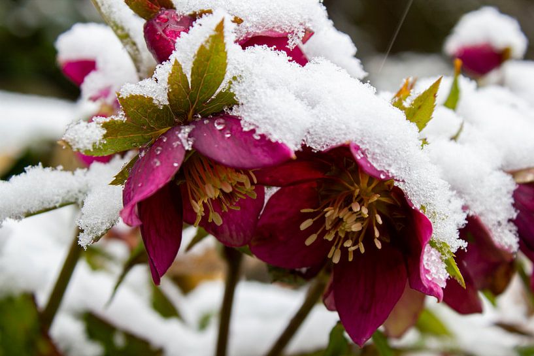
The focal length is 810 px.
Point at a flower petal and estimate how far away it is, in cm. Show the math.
Position in the image: (417, 247)
Opposite edges: (399, 188), (426, 294)
Size in pixels = √((426 − 399)² + (294 − 188)²) = 109 px
Real size ≈ 3.1 cm
Depth = focal length × real size ÷ size in pixels = 810 × 3.1 ÷ 109 = 23.0 cm
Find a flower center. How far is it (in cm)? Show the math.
Position in the image: (351, 211)
Opposite edges: (329, 257), (372, 178)
Size in pixels = √((372 − 329)² + (257 − 178)²) = 90 px
Real size ≈ 2.9 cm
Depth = focal length × real size ÷ size in pixels = 810 × 2.9 ÷ 90 = 26.1 cm
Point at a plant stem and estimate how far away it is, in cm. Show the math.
Position in the image: (61, 283)
Opposite edges: (44, 328), (78, 230)
Size in pixels = √((78 − 44)² + (328 − 230)²) = 104 px
Real size ≈ 4.0 cm
Depth = focal length × real size ÷ size in pixels = 810 × 4.0 ÷ 104 = 31.2 cm
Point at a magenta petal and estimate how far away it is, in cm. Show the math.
Position in the image: (236, 144)
Opposite edges: (192, 130), (290, 158)
Size in pixels = √((290 − 192)² + (158 − 130)²) = 102 px
Real size ≈ 2.7 cm
Depth = focal length × real size ÷ size in pixels = 810 × 2.7 ÷ 102 = 21.4 cm
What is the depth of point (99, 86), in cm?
30.3
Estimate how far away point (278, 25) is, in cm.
24.1
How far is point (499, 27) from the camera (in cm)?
41.3
